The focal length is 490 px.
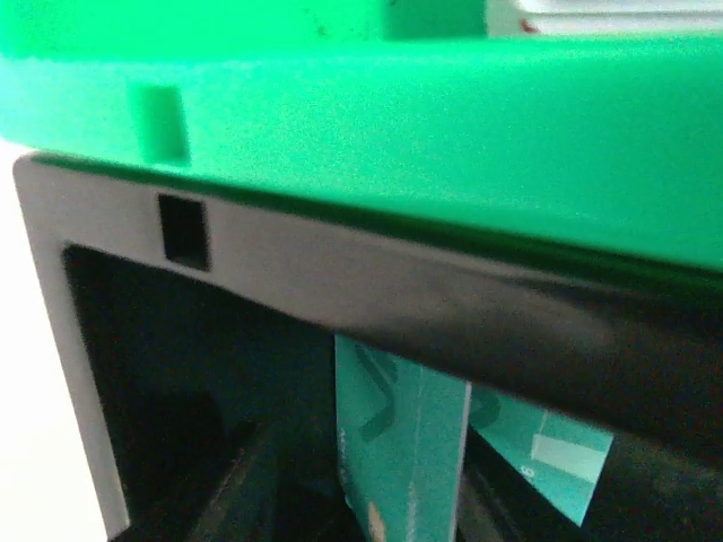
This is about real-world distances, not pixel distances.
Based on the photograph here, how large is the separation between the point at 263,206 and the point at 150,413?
56mm

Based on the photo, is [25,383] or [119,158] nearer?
[119,158]

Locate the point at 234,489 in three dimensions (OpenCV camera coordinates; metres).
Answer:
(-0.018, 0.030, 0.067)

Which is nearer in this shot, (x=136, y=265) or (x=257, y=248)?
(x=257, y=248)

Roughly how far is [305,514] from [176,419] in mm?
57

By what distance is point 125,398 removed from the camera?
7.4 centimetres

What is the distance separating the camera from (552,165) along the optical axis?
2.8 cm

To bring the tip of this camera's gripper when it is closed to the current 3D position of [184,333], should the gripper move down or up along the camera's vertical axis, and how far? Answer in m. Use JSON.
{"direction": "up", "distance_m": 0.024}

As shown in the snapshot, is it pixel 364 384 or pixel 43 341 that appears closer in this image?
pixel 364 384

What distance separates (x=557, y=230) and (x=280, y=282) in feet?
0.070

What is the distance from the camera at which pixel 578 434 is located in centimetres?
9.4

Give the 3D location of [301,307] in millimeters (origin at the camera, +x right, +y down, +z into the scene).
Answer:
(-5, 3, 40)

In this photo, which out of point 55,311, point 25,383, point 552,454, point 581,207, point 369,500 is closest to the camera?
point 581,207

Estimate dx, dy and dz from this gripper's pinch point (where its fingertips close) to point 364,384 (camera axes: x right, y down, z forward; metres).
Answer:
(0.001, -0.009, 0.013)

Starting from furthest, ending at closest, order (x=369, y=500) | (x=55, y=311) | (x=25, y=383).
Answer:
(x=25, y=383) > (x=369, y=500) > (x=55, y=311)

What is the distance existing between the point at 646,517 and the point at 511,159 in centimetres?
11.6

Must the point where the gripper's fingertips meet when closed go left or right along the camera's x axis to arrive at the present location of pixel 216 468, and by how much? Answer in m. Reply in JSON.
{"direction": "left", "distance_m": 0.020}

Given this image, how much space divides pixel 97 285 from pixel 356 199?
0.160 ft

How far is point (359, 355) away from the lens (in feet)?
0.360

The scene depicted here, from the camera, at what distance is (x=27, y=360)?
173 mm

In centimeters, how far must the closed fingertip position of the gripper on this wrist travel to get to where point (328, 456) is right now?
3.6

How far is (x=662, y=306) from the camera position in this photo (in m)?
0.028

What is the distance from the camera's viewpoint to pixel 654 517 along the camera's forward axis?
0.109m

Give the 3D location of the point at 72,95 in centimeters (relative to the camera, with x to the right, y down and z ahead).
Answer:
(-2.8, -1.7, 4.7)

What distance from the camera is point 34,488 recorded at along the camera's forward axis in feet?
0.525

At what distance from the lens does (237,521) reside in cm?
6.9
